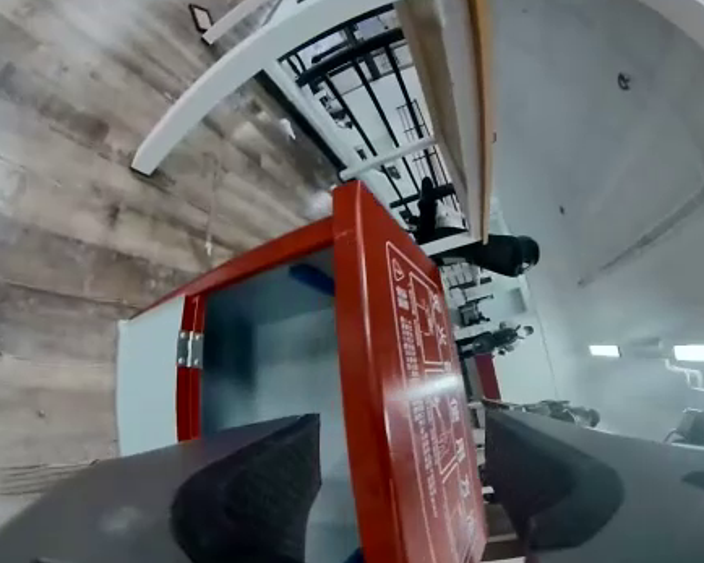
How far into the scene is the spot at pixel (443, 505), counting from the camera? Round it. 13 cm
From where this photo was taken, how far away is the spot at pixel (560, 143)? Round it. 316 cm
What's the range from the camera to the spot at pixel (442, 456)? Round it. 16 cm
